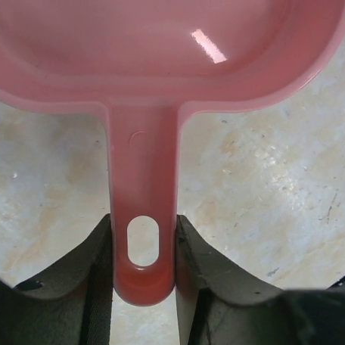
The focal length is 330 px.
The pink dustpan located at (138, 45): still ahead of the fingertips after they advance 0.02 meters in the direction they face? Yes
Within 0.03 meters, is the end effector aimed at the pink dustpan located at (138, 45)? No
